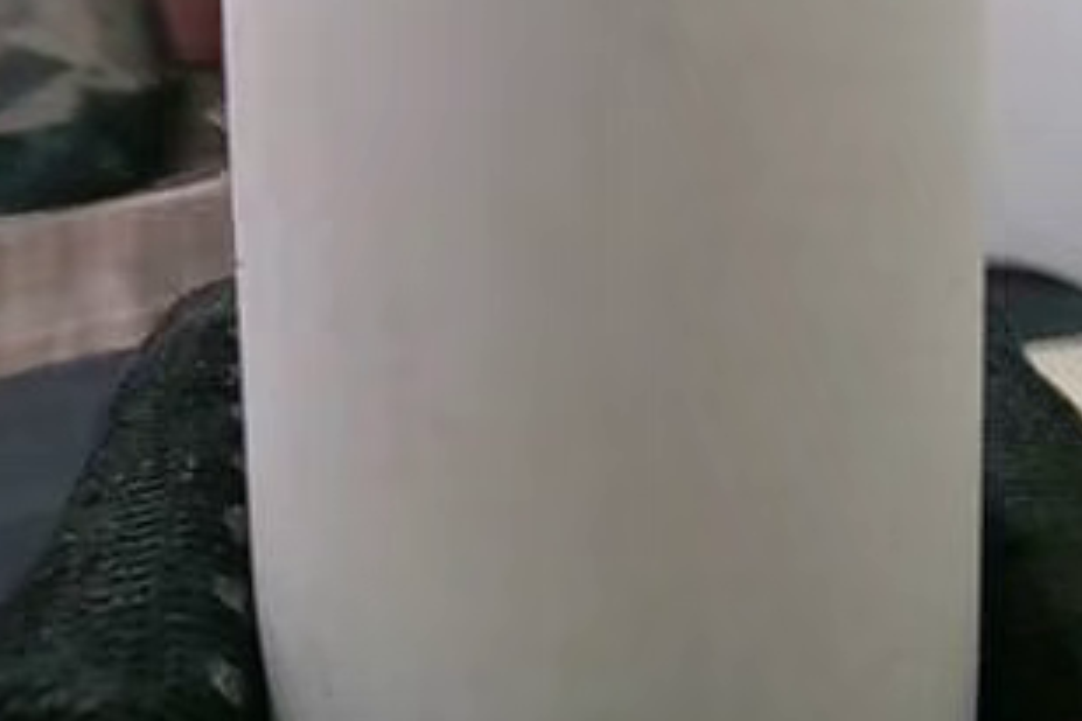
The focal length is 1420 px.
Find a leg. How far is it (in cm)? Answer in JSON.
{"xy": [607, 134], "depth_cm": 5.4}
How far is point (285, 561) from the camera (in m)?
0.06
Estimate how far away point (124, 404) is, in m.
0.07
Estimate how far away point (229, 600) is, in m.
0.06
